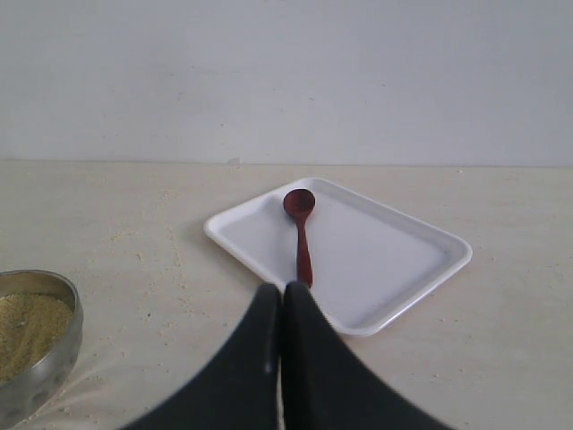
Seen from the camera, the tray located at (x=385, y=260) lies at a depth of 0.468 m.
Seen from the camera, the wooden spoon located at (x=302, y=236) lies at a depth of 0.502 m.
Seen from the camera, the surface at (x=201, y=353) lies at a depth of 0.374 m.
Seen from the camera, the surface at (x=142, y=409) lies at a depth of 0.331 m.
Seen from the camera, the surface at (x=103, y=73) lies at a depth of 0.683 m.
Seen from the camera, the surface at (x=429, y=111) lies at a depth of 0.626 m.
